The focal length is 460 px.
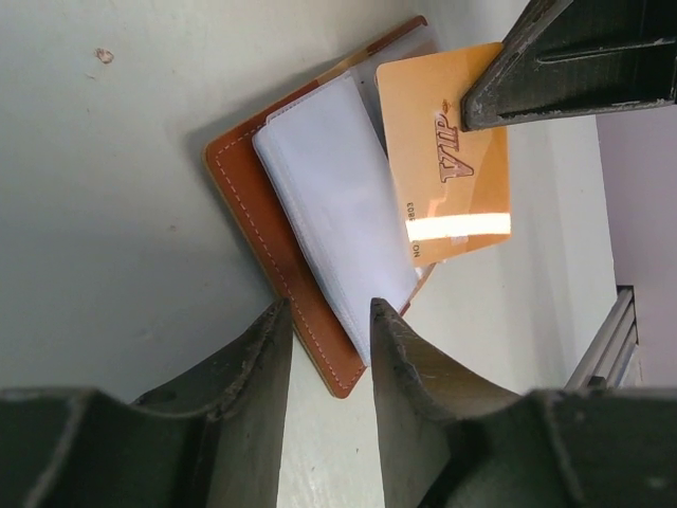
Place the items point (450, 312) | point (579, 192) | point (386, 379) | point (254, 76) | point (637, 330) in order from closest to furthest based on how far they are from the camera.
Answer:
point (386, 379), point (254, 76), point (450, 312), point (579, 192), point (637, 330)

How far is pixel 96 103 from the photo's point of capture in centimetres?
11.3

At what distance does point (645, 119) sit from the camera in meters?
0.527

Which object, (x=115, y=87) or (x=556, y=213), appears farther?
(x=556, y=213)

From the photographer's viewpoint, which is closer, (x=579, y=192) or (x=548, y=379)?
(x=548, y=379)

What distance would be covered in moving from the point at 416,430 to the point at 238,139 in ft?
0.347

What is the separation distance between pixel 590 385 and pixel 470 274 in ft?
0.799

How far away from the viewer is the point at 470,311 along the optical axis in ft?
0.836

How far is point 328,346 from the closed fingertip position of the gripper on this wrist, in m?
0.022

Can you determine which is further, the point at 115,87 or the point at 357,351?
the point at 357,351

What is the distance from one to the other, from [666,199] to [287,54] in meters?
0.552

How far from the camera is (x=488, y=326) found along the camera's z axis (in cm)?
27.1

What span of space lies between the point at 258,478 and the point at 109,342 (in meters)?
0.056

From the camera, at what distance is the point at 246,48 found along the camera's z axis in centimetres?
14.9

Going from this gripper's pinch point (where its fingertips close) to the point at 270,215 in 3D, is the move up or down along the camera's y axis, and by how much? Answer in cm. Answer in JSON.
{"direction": "up", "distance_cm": 3.1}

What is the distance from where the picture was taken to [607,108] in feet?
0.606

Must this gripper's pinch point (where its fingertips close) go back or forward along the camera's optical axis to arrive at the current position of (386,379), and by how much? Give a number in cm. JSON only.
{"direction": "back", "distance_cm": 5.3}

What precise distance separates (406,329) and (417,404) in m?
0.049

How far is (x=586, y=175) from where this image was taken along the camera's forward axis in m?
0.456

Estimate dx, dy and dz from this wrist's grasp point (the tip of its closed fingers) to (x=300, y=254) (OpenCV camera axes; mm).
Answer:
(-10, -18, 7)

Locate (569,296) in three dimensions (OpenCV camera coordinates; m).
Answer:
(0.200, 0.037, 0.393)

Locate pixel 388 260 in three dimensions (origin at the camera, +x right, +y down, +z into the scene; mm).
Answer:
(20, 3, 184)

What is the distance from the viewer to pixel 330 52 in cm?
17.9

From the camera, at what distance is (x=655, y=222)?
55.0 cm

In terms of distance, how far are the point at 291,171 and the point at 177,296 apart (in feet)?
0.172

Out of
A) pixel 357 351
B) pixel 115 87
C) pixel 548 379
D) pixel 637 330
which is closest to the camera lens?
pixel 115 87

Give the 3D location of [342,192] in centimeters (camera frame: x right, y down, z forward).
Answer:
(0.1, -2.2, 16.3)
